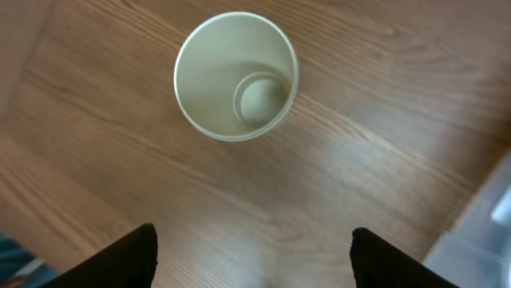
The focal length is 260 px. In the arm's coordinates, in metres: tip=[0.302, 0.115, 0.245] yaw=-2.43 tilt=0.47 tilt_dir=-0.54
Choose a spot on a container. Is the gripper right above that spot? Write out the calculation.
Container: at (487, 232)
Going straight down, the gripper lands at: (285, 169)
Gap right in the image: about 0.238 m
Gap up in the image: about -0.067 m
Image right, in the arm's axes = (cos(yaw), sin(yaw)) = (cos(-2.43), sin(-2.43)) = (-0.757, -0.653)
Image up, in the arm's axes = (-sin(yaw), cos(yaw)) = (0.653, -0.757)
Move = gap right * image right + gap up * image up = 0.238 * (-0.757, -0.653) + (-0.067) * (0.653, -0.757) = (-0.224, -0.105) m
Goal = tip + move = (0.302, 0.115) + (-0.224, -0.105) = (0.078, 0.010) m
Length of the move = sqrt((-0.224)^2 + (-0.105)^2) = 0.247 m
Lined up (within 0.02 m)? 0.247 >= 0.02, so no
